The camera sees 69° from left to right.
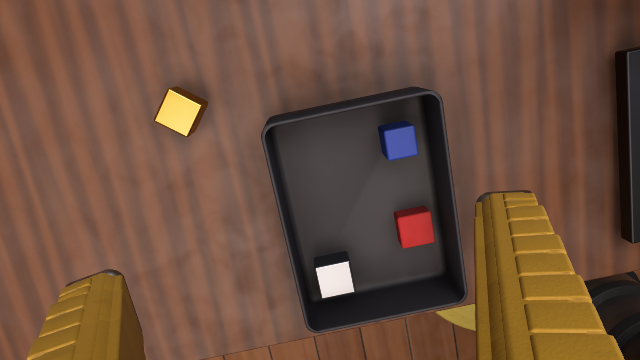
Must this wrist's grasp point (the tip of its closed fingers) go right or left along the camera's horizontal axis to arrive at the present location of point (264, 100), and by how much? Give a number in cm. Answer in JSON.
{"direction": "left", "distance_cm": 3.9}

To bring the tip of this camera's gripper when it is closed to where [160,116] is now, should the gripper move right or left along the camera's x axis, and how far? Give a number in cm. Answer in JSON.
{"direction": "left", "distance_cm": 11.2}

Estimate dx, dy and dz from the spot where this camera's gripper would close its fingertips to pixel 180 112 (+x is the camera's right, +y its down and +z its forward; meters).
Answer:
(-0.097, -0.080, 0.177)

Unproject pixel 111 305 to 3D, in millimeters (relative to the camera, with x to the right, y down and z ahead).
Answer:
(-61, 37, 136)

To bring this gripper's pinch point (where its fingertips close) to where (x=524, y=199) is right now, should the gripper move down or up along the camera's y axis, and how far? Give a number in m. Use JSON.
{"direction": "up", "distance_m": 0.025}

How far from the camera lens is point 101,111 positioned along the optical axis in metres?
0.365

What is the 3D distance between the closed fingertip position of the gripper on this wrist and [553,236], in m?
0.082

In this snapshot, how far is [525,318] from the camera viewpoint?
8.8cm

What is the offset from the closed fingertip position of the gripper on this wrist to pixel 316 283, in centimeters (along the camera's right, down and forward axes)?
(0.2, 6.0, 24.2)

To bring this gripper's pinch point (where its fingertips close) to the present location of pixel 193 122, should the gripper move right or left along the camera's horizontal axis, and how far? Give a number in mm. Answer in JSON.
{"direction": "left", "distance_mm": 88}

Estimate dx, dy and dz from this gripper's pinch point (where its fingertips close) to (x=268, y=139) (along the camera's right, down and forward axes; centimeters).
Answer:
(-3.3, -6.1, 18.2)

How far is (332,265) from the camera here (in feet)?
1.244

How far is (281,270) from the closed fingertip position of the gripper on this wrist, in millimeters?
247

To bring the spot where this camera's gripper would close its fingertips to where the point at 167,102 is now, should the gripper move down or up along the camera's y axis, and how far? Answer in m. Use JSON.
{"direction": "up", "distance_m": 0.087}

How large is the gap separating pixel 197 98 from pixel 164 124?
3.2 cm

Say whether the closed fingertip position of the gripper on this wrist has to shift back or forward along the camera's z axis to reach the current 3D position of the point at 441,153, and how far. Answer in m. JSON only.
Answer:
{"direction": "forward", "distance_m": 0.181}

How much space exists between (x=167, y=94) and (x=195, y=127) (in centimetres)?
3.4

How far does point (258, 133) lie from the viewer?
37.5cm

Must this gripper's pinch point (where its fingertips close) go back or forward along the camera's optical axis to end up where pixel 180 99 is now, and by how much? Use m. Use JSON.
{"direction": "forward", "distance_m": 0.175}

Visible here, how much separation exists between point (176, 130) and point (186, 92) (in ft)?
0.104
